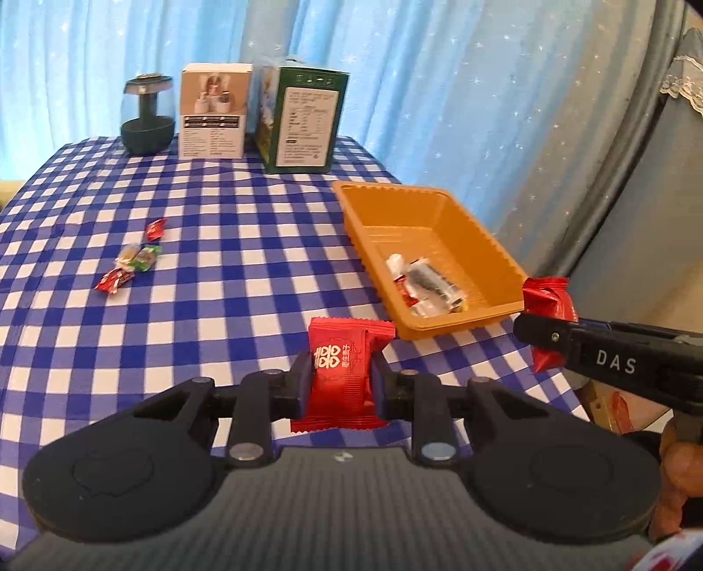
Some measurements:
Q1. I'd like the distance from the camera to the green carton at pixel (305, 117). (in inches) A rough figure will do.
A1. 20

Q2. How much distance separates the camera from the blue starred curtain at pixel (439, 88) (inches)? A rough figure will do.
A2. 31

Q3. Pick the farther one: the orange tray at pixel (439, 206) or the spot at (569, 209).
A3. spot at (569, 209)

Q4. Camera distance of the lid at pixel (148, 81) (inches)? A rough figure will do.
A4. 18

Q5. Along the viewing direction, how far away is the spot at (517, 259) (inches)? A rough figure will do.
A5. 47

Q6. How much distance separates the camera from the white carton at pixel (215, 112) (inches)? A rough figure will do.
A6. 21

